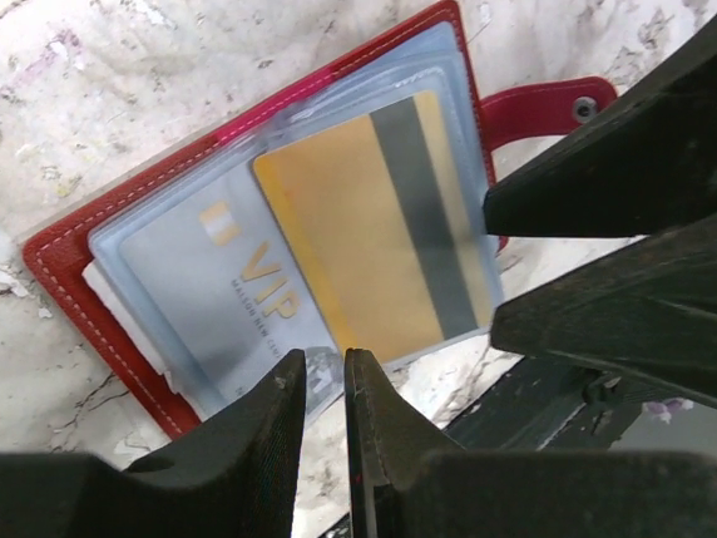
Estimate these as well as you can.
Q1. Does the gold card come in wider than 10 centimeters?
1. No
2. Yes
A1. 1

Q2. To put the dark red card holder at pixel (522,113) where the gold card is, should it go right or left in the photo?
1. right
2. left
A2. 2

